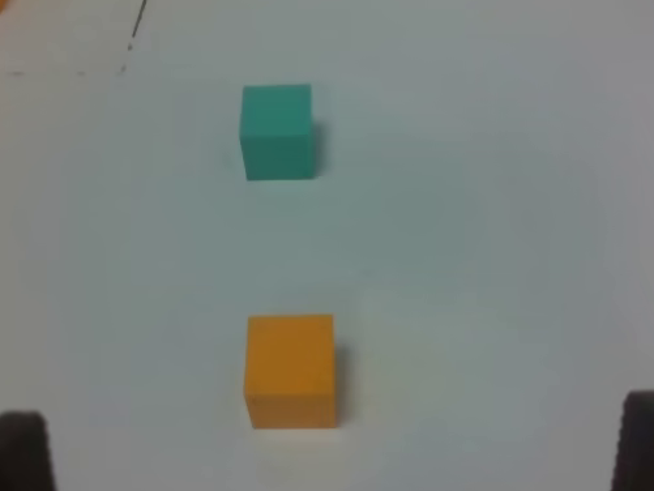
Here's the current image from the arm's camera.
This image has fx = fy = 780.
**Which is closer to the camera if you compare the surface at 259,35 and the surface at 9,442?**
The surface at 9,442

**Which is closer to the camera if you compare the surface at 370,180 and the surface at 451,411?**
The surface at 451,411

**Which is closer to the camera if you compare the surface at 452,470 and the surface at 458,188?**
The surface at 452,470

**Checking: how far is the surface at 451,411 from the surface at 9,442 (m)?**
0.296 m

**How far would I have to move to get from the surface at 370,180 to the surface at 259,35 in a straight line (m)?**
0.160 m

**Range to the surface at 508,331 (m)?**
0.403 m

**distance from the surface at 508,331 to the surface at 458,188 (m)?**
0.099 m

